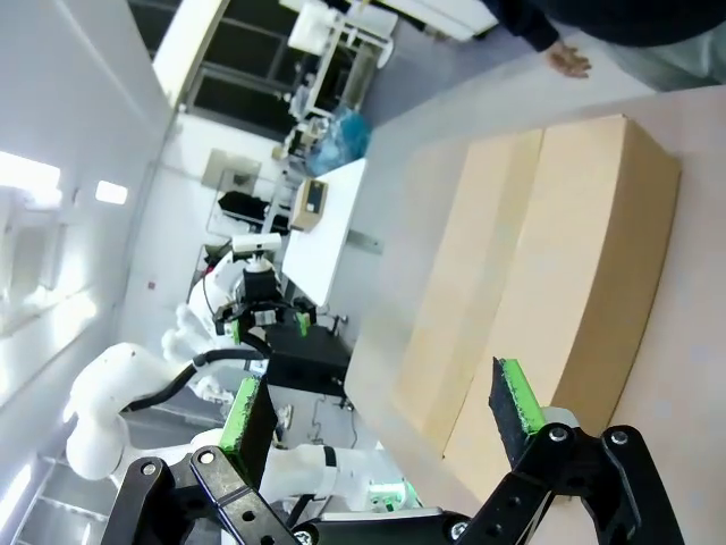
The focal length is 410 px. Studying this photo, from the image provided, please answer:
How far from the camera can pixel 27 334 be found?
2696 mm

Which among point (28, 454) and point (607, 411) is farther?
point (28, 454)

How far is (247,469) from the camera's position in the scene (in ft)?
0.364

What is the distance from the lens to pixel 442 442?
0.398 metres

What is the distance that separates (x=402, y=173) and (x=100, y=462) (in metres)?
3.122

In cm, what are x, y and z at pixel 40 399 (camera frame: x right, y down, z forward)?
(-316.8, 115.1, 304.7)

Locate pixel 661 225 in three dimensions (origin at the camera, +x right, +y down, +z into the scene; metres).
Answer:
(0.266, -0.050, 0.300)

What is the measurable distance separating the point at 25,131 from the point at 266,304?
2835 mm

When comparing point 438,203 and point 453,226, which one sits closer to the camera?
point 453,226

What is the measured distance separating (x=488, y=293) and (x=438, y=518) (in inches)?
13.44

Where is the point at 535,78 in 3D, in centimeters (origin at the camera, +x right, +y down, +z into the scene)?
(91.1, -107.1, 188.1)

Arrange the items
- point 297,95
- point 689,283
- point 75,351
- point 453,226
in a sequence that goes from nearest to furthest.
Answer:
point 689,283 < point 453,226 < point 75,351 < point 297,95

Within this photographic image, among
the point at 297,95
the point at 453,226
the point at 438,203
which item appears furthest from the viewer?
the point at 297,95

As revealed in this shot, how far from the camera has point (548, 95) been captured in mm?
1770

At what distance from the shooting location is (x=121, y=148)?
3.920 metres

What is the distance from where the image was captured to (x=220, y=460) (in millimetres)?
96

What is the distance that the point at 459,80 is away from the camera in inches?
106.03

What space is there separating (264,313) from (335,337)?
2977 mm

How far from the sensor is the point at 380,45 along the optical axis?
4.412 meters

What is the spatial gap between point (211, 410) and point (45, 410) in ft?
8.917

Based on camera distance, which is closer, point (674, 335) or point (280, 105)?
point (674, 335)

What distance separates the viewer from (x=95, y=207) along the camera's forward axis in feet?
12.080

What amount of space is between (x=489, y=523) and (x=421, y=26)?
4.530m
